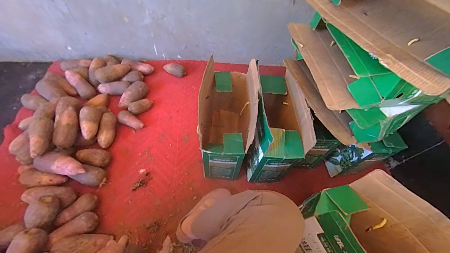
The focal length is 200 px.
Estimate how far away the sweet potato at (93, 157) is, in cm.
81.0
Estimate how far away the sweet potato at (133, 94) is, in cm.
99.4
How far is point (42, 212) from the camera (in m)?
0.615
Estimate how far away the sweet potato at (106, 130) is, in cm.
87.5
